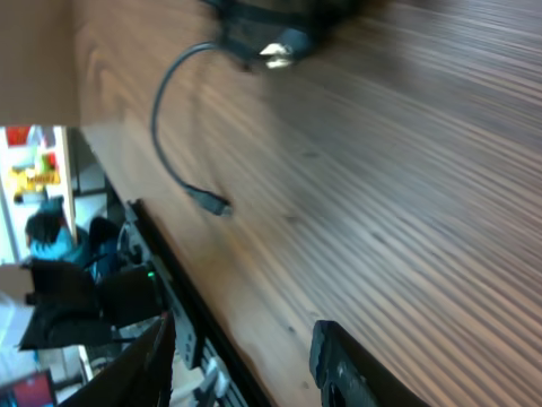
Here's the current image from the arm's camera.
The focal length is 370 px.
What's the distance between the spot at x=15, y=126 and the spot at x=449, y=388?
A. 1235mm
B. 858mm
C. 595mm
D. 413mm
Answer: B.
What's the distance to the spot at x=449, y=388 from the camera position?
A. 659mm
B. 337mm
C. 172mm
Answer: C.
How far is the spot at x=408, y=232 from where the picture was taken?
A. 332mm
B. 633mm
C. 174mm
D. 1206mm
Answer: C.
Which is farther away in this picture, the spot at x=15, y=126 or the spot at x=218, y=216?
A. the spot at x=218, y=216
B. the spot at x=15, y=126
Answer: B.
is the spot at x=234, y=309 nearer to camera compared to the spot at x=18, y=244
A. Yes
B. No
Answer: A.
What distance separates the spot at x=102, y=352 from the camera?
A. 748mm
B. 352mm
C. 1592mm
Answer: B.
